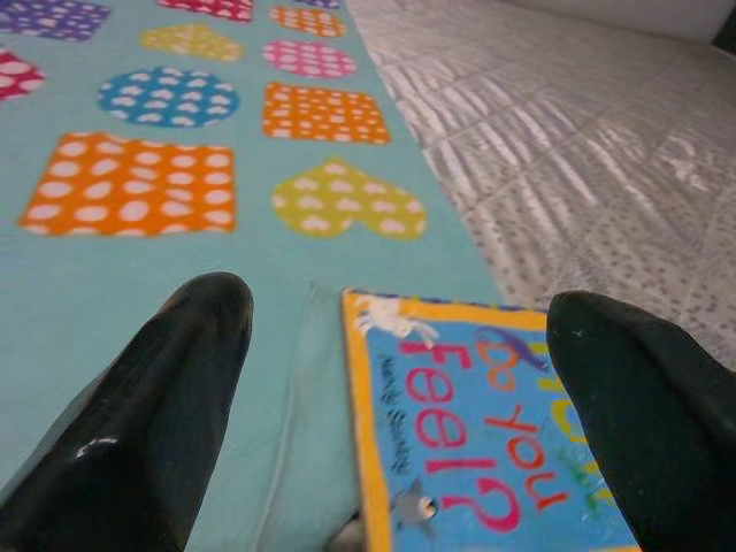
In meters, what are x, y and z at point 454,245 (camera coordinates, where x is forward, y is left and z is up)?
(0.373, -0.064, 0.023)

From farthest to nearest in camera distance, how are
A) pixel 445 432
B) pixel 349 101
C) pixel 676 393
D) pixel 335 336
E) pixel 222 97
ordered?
pixel 349 101, pixel 222 97, pixel 335 336, pixel 445 432, pixel 676 393

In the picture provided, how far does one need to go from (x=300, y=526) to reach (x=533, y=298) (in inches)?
9.40

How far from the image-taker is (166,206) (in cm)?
33.4

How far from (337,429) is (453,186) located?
297 millimetres

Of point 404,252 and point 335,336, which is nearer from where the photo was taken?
point 335,336

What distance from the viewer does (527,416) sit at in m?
0.252

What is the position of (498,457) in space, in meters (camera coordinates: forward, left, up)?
(0.228, -0.061, -0.090)

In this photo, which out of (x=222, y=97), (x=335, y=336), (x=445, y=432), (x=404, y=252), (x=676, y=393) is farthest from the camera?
(x=222, y=97)

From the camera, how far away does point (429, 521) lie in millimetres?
195

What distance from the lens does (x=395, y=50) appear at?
74.7 cm

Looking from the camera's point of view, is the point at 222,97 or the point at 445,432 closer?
the point at 445,432

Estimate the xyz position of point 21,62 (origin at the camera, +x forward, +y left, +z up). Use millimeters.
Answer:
(451, 343, 206)

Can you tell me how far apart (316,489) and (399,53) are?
708mm

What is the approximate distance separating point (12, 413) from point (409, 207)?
300mm

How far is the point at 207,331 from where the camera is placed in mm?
76

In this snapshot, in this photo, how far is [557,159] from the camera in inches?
21.83

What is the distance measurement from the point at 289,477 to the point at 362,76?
556mm

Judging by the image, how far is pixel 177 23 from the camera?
2.033 ft

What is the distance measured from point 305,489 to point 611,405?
0.150m

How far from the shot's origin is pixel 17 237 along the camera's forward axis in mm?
282

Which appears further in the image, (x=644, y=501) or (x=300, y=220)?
(x=300, y=220)

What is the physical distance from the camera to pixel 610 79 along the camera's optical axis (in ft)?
2.947
